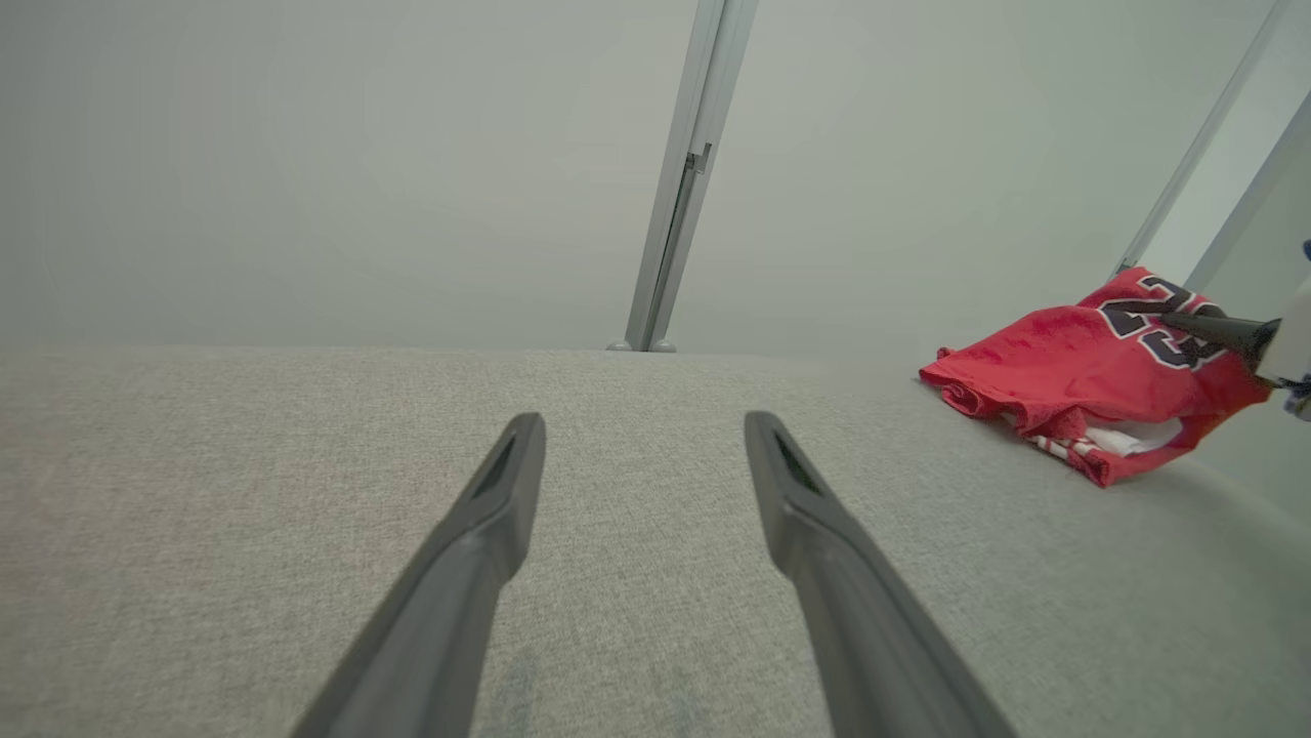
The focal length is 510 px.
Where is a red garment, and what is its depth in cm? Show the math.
Position in the image: (1086, 362)
Edge pixels: (1063, 306), (1134, 473)
Span in the image = sqrt((1134 - 1063)^2 + (473 - 306)^2) = 181 px
Real span: about 13.5 cm
Distance from the camera = focal length * real span / span in the image = 510 * 13.5 / 181 = 38.0 cm
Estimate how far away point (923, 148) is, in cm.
70.4
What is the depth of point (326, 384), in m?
0.249
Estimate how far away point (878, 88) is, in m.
0.633
